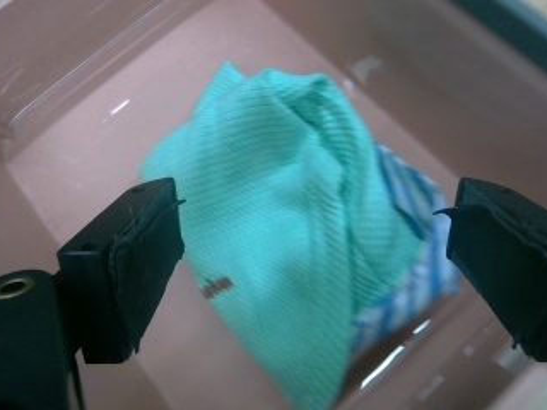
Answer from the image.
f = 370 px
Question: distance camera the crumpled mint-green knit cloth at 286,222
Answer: 15.2 cm

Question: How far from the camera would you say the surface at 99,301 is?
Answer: 7.2 cm

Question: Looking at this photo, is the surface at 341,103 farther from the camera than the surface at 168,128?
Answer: no

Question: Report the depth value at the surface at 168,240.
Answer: 9.7 cm

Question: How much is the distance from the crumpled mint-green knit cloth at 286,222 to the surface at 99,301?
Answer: 8.9 cm

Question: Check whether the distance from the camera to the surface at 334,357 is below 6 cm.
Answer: no

